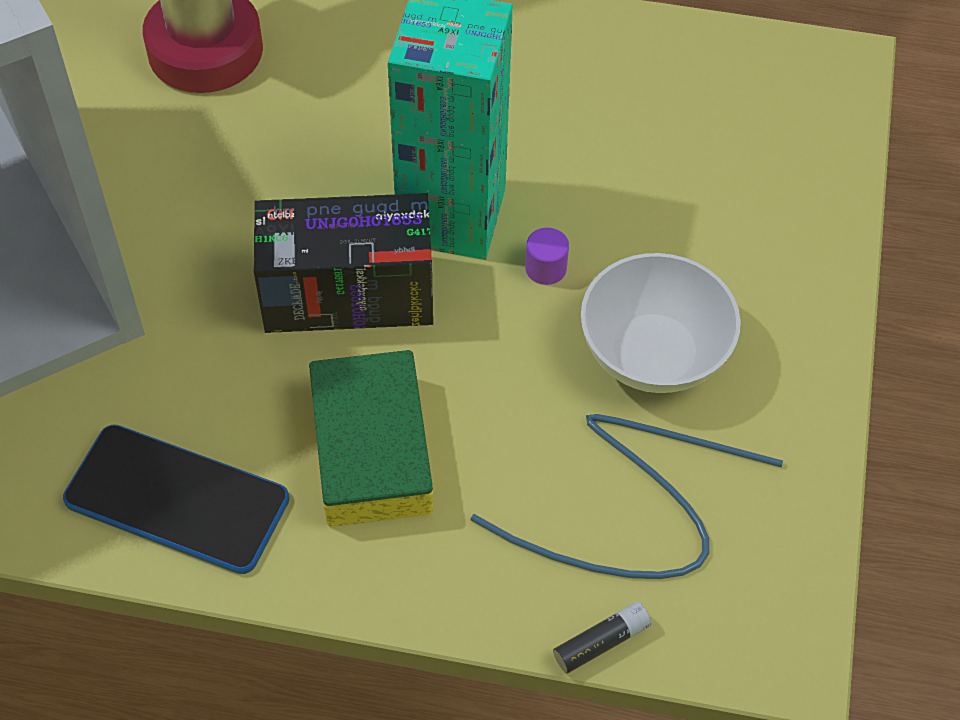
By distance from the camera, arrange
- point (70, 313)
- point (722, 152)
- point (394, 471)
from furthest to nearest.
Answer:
point (722, 152), point (70, 313), point (394, 471)

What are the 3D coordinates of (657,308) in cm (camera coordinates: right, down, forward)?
(13.1, -3.8, 118.4)

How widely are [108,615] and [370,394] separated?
0.738 m

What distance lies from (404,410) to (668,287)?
22.4 centimetres

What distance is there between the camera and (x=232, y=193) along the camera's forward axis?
1.248m

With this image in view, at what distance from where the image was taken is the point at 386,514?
1.088m

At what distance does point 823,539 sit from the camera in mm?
1093

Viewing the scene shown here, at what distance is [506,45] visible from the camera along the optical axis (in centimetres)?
109.3

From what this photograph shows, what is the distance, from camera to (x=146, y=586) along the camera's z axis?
106.8cm

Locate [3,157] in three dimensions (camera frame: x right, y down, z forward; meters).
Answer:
(-0.369, -0.157, 1.243)

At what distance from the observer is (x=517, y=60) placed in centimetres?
132.6

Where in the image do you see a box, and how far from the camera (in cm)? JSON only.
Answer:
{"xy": [343, 262], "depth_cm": 111.7}

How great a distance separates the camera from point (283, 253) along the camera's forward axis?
112.1 centimetres

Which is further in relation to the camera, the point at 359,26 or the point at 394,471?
the point at 359,26

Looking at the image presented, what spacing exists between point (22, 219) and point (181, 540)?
301mm

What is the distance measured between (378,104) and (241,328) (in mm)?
237

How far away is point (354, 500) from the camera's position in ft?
3.493

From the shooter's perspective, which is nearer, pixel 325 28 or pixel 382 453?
pixel 382 453
